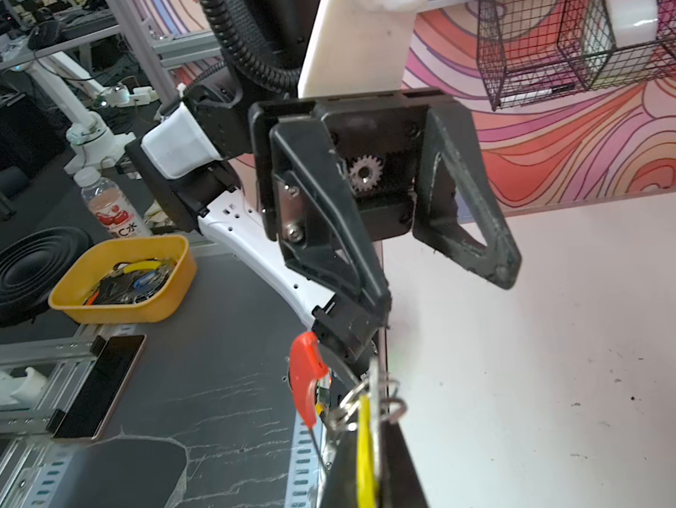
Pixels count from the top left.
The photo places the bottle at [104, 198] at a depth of 29.8in.
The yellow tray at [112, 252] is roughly 10.1in across.
